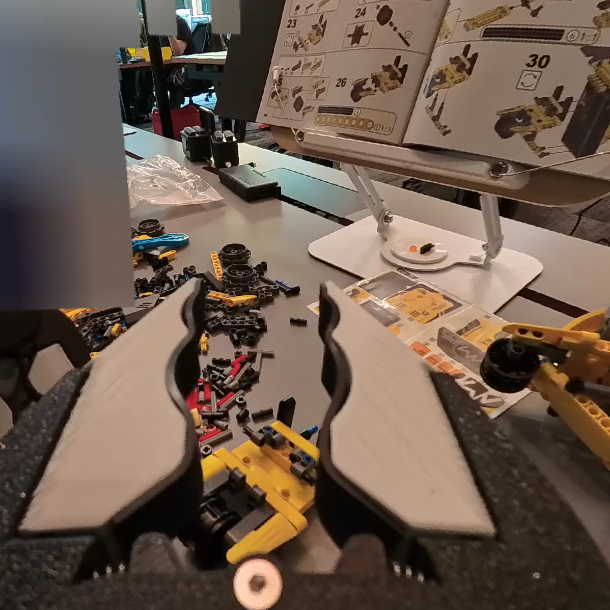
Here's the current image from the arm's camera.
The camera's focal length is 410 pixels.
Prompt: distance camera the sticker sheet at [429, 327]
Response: I'd estimate 38.3cm.

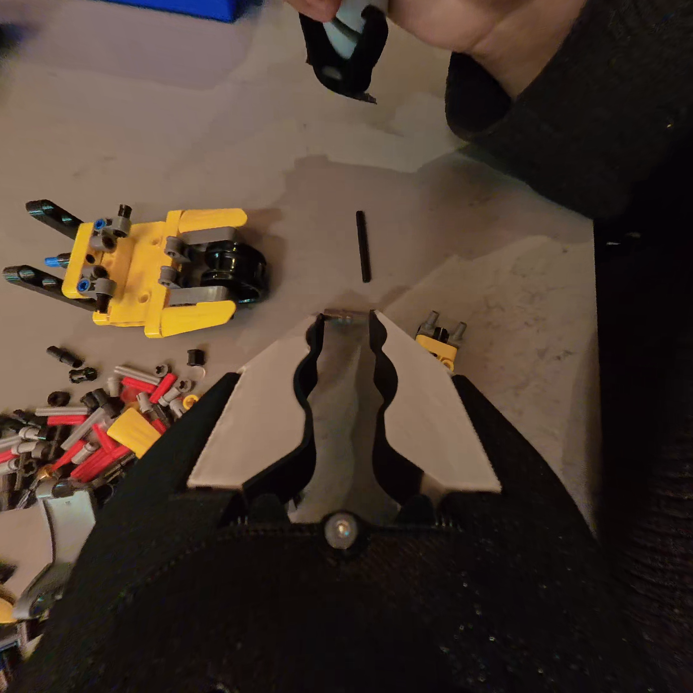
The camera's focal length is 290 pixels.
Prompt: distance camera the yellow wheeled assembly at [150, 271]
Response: I'd estimate 14.8cm.

